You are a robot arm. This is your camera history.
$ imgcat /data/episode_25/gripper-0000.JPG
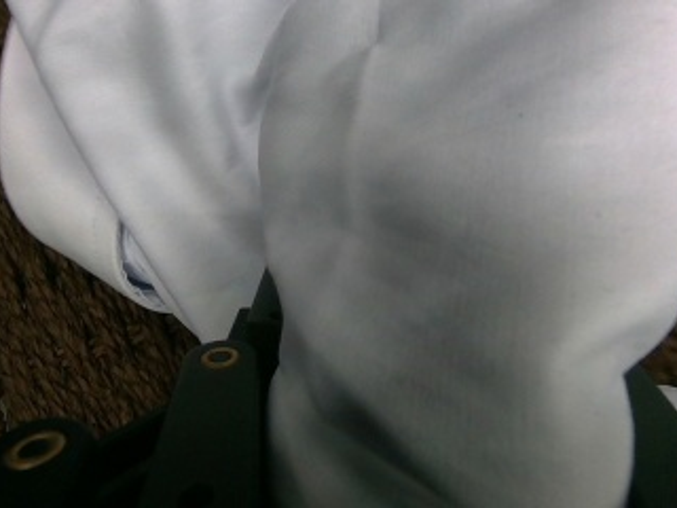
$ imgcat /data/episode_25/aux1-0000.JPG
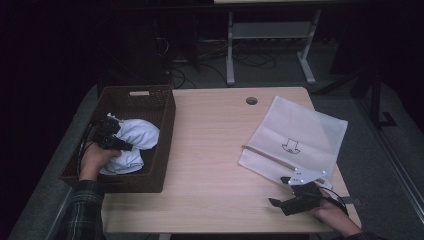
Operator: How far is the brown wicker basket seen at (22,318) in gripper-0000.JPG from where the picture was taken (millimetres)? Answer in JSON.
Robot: {"estimate_mm": 142}
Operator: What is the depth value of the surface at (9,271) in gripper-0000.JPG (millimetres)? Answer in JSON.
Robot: {"estimate_mm": 142}
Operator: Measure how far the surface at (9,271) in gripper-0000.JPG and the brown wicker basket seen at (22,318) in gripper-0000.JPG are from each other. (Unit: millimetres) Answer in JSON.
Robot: {"estimate_mm": 15}
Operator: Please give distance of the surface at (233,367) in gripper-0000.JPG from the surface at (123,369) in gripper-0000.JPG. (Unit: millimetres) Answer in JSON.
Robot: {"estimate_mm": 85}
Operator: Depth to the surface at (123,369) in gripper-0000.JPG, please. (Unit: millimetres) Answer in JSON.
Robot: {"estimate_mm": 142}
